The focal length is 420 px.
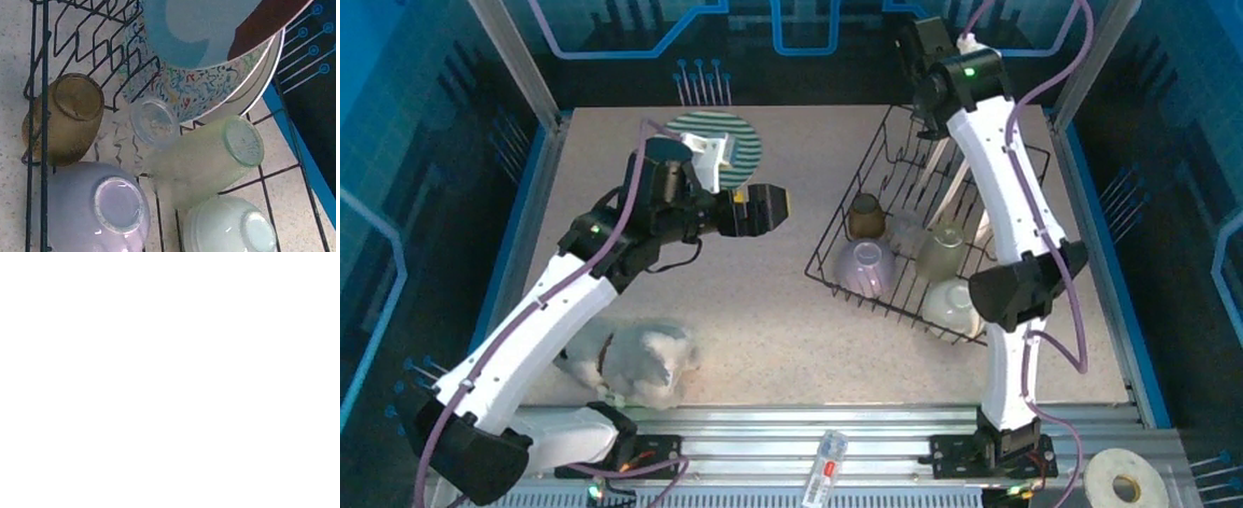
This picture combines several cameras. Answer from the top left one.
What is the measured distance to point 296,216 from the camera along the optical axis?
0.664 meters

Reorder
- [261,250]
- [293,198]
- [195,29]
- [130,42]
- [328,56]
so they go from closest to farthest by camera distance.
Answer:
[195,29] < [261,250] < [130,42] < [293,198] < [328,56]

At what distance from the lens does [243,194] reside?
24.10 inches

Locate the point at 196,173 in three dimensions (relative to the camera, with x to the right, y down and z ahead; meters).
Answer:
(0.028, 0.049, 0.433)

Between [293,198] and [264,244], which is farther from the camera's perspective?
[293,198]

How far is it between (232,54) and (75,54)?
0.230 meters

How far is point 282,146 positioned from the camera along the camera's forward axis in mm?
729

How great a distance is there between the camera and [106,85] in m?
0.534

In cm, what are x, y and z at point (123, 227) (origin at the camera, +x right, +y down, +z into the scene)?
(-3.8, 8.7, 35.3)

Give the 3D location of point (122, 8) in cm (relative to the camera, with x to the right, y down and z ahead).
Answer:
(-6.9, -17.2, 62.3)

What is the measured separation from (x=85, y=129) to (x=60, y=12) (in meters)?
0.239

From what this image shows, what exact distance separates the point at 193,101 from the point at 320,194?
1.355 feet

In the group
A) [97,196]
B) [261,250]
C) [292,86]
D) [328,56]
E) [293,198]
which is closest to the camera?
[97,196]

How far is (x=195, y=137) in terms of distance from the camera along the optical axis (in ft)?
1.428

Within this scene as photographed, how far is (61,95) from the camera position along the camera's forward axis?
36.1 centimetres

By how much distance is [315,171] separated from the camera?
2.559 feet

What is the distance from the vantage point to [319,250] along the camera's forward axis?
66.3cm

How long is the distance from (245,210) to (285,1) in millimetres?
240

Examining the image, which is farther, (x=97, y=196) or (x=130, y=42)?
(x=130, y=42)

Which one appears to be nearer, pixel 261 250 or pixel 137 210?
pixel 137 210

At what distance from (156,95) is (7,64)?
0.573 feet

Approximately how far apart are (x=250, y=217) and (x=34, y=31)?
333 mm

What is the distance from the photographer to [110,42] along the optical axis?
21.13 inches
